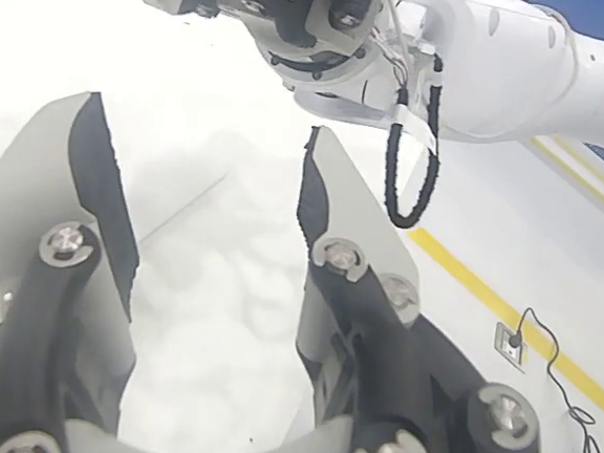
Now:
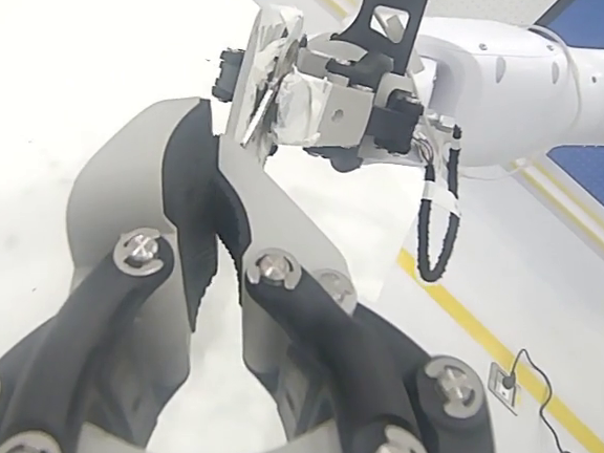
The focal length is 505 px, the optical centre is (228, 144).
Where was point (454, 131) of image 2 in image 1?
[434, 61]
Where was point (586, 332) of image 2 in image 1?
[592, 289]
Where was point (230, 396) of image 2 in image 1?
[215, 364]
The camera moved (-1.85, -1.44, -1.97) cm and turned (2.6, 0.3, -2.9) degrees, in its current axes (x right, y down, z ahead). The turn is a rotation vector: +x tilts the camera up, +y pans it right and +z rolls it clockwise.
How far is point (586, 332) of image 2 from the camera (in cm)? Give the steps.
In image 1: (592, 289)
Lens distortion: too large to triangulate
Depth ≈ 207.6 cm
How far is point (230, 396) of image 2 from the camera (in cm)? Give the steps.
In image 1: (215, 364)
Lens distortion: small
Without the rotation = (215, 364) rotated by (-2.6, -0.3, 2.9) degrees = (200, 391)
Shift in x = 200 - 230 = -30 px
Pixels from centre = 200 - 228 = -28 px
Depth = (focal length · move right - pixels from centre · move ahead) / shift = (505 · (-1.85) - (-28) · (-1.97)) / (-30) = (-934.25 - 55.16) / (-30) = -989.41 / (-30) = 33.0 cm
